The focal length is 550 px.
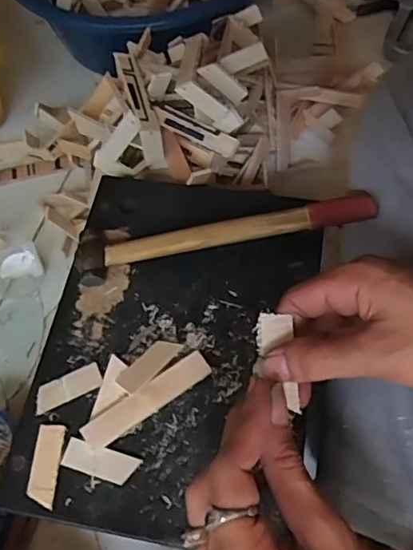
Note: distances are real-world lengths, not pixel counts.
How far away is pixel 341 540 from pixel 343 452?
0.564 feet

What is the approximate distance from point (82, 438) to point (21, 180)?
369 millimetres

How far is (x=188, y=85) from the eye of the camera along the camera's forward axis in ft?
1.618

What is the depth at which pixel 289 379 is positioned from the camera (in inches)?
11.75

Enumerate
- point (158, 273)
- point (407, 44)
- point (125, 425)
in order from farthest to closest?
point (407, 44)
point (158, 273)
point (125, 425)

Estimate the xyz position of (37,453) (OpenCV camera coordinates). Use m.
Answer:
(-0.118, 0.123, 0.396)

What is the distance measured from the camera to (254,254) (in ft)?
1.486

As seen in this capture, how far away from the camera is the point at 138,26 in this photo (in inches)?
22.27

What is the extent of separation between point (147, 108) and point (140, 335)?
8.26 inches

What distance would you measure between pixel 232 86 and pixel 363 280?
296 mm

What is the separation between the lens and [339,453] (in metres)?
0.421

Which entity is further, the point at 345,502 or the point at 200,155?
the point at 200,155

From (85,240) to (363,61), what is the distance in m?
0.470

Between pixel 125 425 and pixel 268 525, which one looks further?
pixel 125 425

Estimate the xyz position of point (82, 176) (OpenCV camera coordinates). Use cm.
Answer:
(-14.7, -11.7, 64.9)

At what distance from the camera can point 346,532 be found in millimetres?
256

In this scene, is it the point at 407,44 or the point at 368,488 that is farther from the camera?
the point at 407,44

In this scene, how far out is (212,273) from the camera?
1.476 feet

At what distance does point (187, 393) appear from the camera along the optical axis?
0.410m

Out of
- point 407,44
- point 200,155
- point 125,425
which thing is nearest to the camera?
point 125,425

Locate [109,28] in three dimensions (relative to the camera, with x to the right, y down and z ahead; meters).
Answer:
(-0.104, -0.265, 0.572)

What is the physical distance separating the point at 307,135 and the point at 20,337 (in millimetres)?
402

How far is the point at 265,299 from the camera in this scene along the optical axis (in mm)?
439
